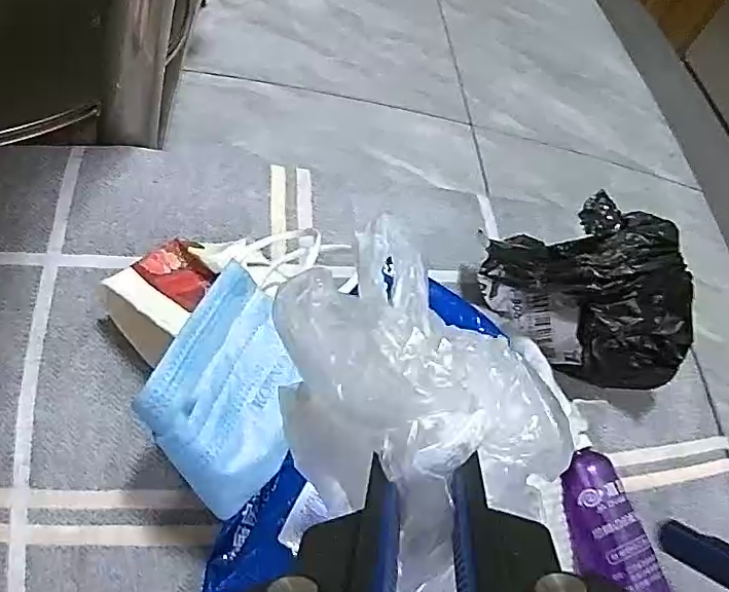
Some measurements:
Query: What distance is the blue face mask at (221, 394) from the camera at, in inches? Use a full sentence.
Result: The distance from the camera to the blue face mask at (221, 394) is 8.2 in.
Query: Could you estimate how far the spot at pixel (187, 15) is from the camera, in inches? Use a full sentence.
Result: The z-distance from the camera to the spot at pixel (187, 15) is 24.7 in.
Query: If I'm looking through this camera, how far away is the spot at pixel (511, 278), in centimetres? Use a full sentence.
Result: The camera sees the spot at pixel (511, 278) at a depth of 29.5 cm.
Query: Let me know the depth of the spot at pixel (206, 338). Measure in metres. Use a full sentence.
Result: The camera sees the spot at pixel (206, 338) at a depth of 0.214 m.
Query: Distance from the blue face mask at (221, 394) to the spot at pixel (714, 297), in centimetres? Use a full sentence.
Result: The distance separating the spot at pixel (714, 297) and the blue face mask at (221, 394) is roughly 80.1 cm.
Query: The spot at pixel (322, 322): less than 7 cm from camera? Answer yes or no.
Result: No
